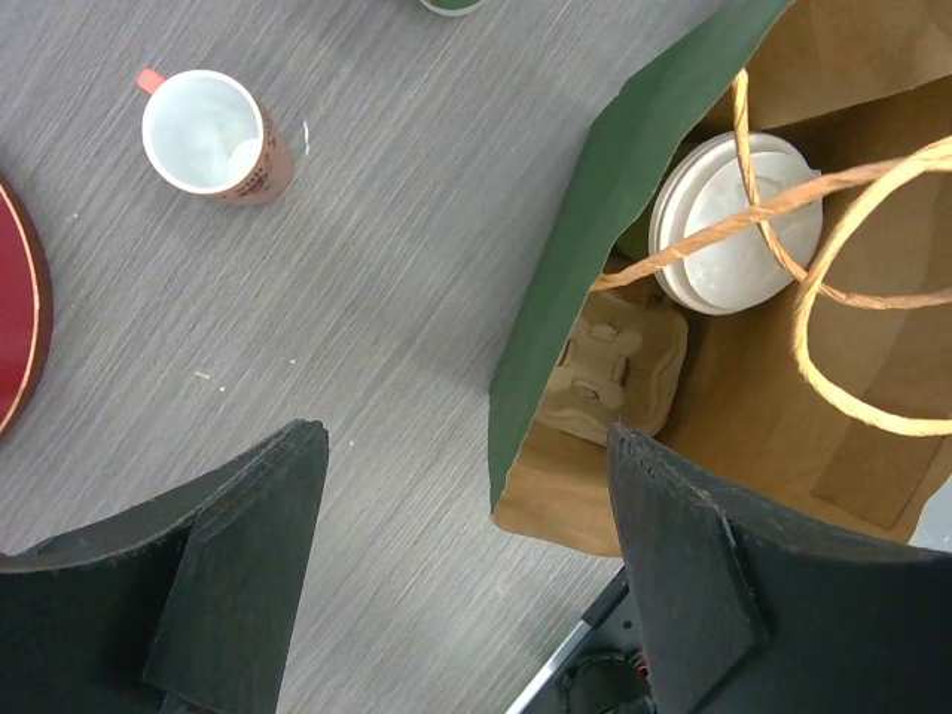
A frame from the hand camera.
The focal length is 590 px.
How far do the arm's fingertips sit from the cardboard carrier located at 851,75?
23.3 centimeters
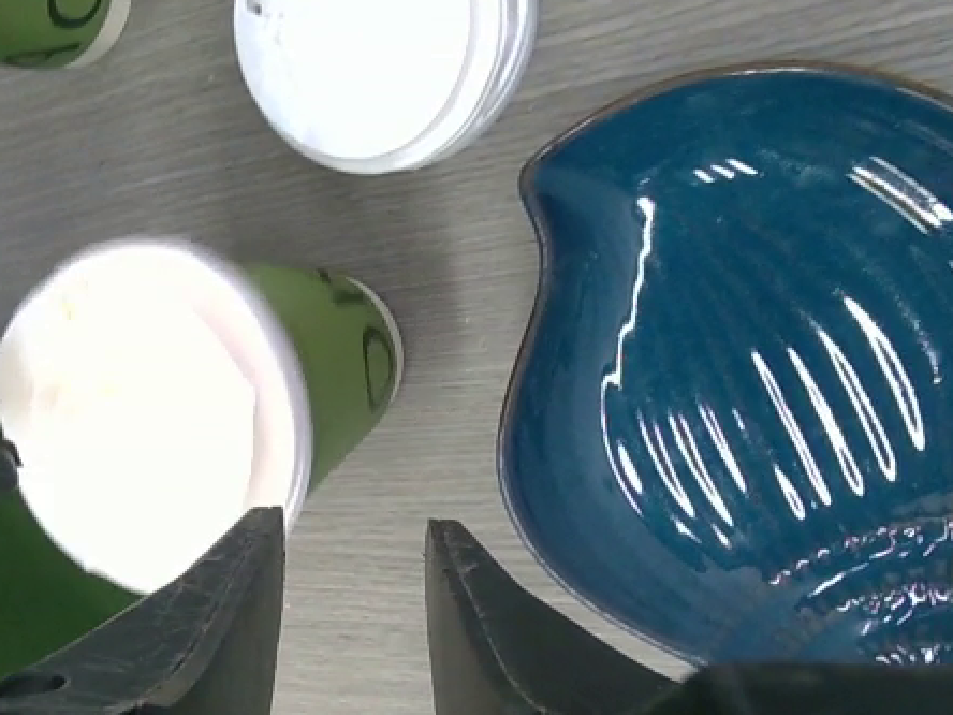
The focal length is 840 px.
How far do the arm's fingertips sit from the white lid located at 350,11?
17.7 centimeters
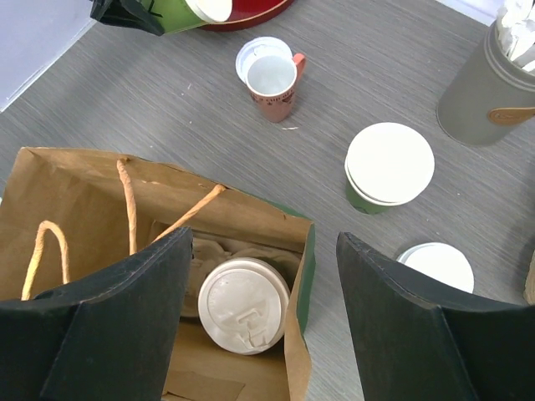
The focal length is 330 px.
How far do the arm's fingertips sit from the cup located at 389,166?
23.4 centimeters
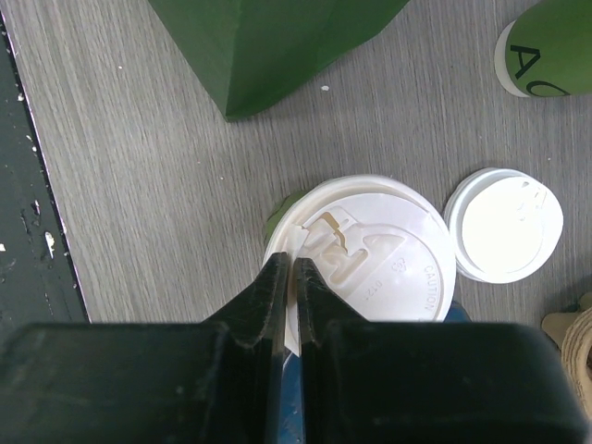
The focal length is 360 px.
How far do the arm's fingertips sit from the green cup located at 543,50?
22.3 centimeters
